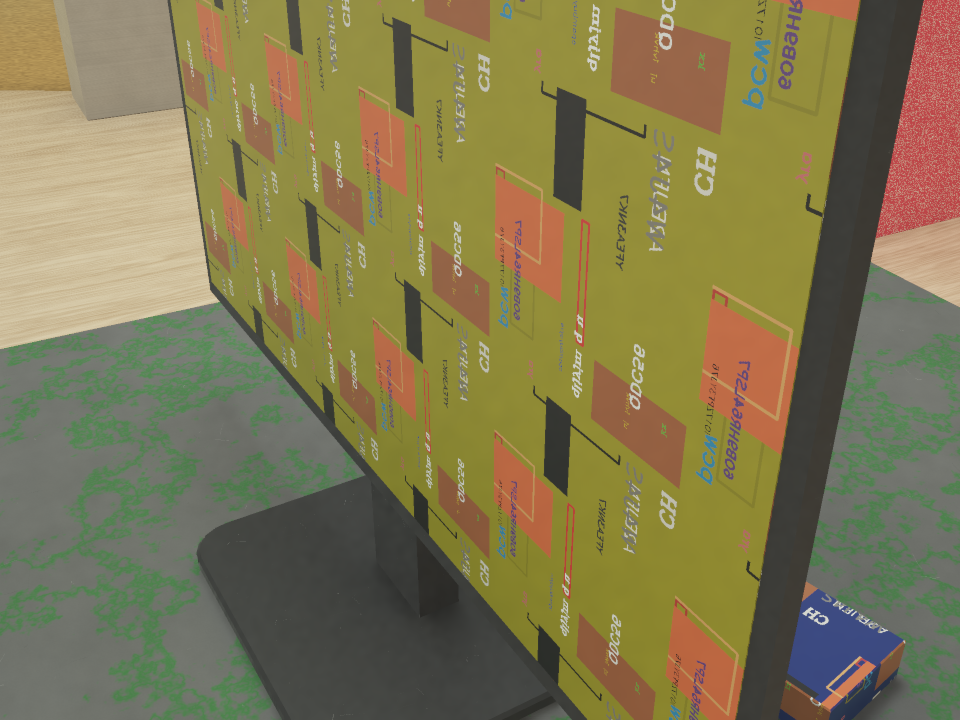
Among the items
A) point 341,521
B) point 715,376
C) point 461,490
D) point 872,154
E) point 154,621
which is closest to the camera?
point 872,154

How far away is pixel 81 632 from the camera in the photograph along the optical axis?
591mm

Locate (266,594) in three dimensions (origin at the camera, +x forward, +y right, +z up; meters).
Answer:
(0.603, -0.122, -0.134)

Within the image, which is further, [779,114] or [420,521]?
[420,521]

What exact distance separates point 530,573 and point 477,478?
4.7 cm

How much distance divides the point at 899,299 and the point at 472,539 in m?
0.621

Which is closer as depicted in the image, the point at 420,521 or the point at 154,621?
the point at 420,521

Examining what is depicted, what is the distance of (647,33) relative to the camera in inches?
10.91

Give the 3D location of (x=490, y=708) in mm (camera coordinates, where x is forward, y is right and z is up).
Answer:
(531, 5, -176)

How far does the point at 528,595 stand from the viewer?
1.419ft

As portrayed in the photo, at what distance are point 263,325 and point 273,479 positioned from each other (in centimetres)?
11.3

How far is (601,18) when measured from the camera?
29.2 centimetres

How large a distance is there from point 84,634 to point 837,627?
0.412 metres

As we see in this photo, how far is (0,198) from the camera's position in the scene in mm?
2874

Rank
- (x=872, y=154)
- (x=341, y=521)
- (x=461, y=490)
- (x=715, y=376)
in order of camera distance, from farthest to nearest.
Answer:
(x=341, y=521) > (x=461, y=490) > (x=715, y=376) > (x=872, y=154)

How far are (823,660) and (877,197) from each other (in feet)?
1.199

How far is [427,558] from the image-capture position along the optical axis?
56.9cm

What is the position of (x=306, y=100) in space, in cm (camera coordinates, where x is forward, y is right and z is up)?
(50.1, -8.3, 12.3)

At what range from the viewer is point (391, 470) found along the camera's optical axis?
1.753 feet

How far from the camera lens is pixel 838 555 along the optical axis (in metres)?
0.645

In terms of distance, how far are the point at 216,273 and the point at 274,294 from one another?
12.5cm

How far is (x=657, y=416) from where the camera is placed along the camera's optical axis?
31.9 cm
